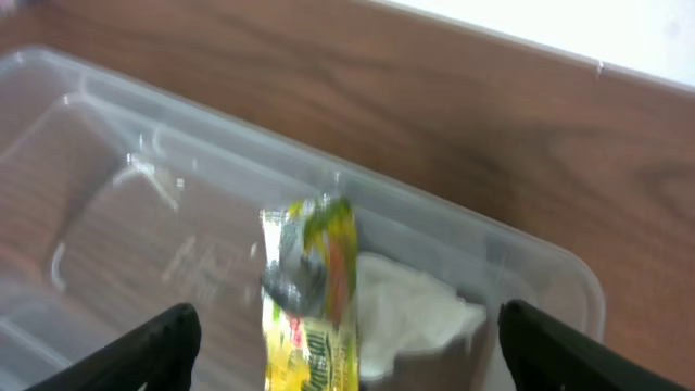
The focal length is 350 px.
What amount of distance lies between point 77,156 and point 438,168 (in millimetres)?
266

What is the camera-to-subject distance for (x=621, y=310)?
0.221 meters

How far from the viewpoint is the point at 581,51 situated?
0.300 meters

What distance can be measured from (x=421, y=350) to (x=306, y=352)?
7.1cm

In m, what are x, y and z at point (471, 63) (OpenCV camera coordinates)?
(0.108, -0.118, 0.313)

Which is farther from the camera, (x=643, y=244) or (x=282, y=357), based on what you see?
(x=643, y=244)

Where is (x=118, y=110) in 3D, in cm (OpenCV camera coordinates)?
(-14.6, -5.4, 22.0)

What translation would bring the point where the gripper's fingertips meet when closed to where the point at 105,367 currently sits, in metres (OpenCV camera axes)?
(-0.042, -0.003, -0.034)

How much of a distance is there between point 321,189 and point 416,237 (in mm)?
53

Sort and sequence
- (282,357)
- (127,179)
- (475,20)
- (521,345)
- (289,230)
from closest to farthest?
(521,345) < (289,230) < (282,357) < (127,179) < (475,20)

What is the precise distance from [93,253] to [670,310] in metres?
0.385

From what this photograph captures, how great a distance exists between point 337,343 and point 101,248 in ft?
0.607

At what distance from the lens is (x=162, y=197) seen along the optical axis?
0.863 ft

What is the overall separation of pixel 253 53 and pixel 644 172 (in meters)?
0.337

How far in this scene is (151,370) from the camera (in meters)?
0.074

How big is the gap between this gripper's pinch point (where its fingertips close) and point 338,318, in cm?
8.7

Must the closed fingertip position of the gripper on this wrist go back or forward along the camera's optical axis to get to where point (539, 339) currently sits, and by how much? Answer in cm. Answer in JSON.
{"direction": "back", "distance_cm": 1.8}

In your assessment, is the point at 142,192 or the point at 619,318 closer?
the point at 619,318

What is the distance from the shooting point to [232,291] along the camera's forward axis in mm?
231

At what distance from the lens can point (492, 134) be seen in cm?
28.1

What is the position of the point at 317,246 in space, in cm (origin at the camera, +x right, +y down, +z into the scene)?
(-1.3, 2.0, 14.2)

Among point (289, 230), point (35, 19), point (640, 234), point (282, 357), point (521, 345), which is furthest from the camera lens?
point (35, 19)

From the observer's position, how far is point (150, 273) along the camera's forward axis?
0.239m

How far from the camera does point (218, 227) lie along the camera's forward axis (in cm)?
25.1

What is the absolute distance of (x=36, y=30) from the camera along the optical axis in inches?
13.74

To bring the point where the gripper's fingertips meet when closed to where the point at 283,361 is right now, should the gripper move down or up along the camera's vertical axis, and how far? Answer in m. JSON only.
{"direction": "down", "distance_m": 0.058}

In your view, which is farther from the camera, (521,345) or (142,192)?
(142,192)
